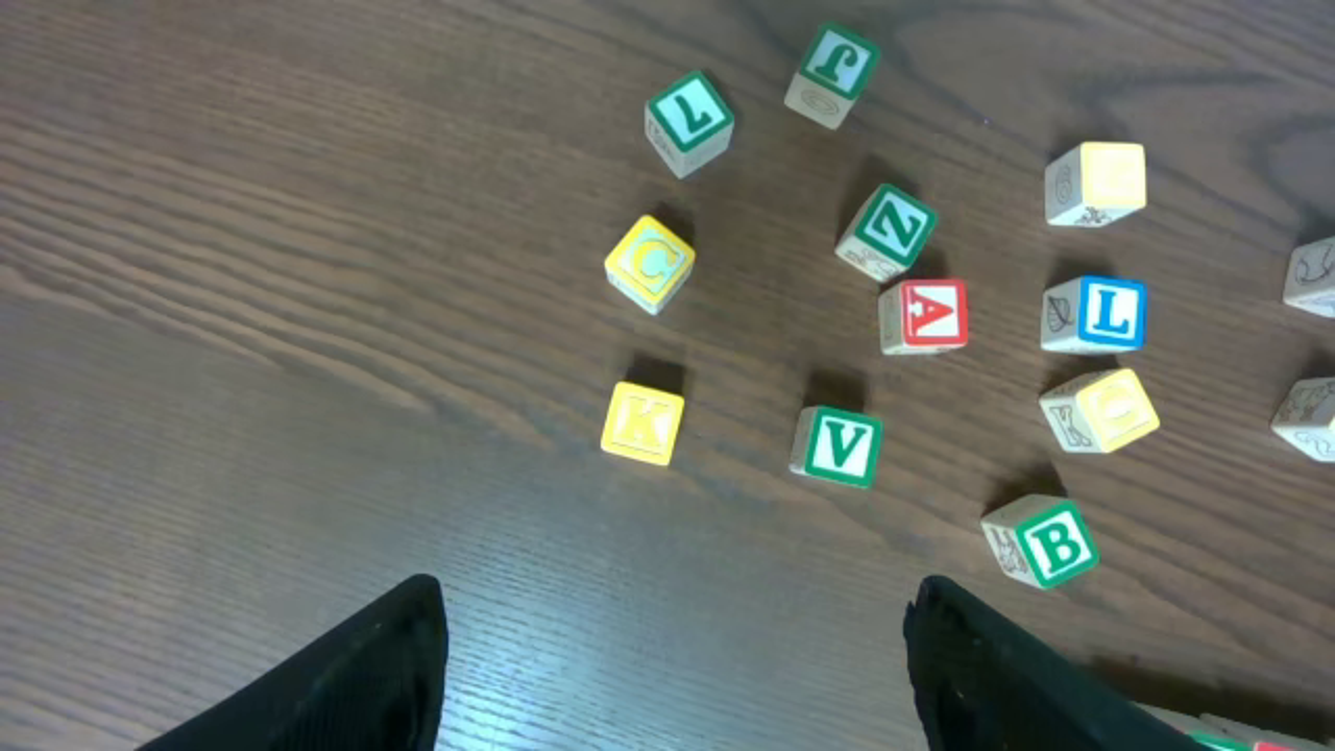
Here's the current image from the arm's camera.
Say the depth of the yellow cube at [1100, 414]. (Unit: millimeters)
297 mm
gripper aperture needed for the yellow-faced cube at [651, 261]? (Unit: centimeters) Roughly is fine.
3 cm
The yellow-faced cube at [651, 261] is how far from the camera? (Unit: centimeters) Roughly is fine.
30 cm
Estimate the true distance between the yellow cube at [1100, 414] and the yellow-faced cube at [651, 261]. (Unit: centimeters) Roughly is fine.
21 cm
